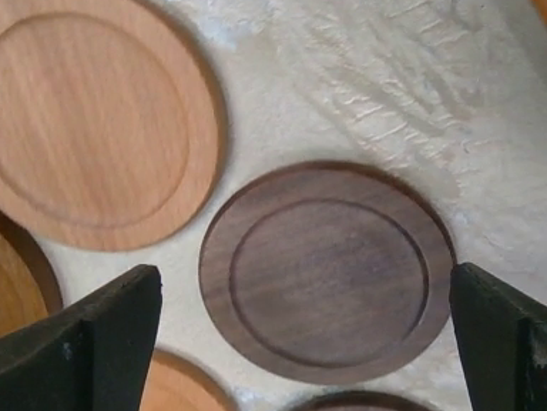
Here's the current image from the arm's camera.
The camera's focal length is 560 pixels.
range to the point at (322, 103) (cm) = 17.4
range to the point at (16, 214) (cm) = 19.6
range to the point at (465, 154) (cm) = 17.4
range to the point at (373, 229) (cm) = 18.3
